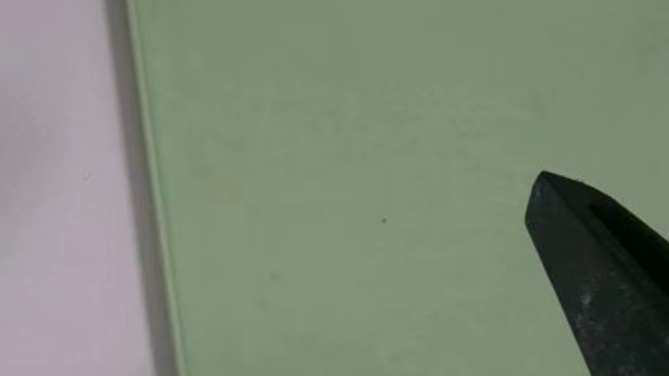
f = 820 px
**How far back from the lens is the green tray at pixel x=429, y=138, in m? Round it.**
0.33 meters

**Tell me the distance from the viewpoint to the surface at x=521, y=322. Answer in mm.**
335 millimeters

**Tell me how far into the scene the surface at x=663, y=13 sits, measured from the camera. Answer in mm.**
371 millimeters

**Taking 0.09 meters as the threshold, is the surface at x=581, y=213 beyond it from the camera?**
yes

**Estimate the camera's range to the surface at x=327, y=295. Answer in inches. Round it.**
12 inches

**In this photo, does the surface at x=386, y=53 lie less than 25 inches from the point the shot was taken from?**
yes

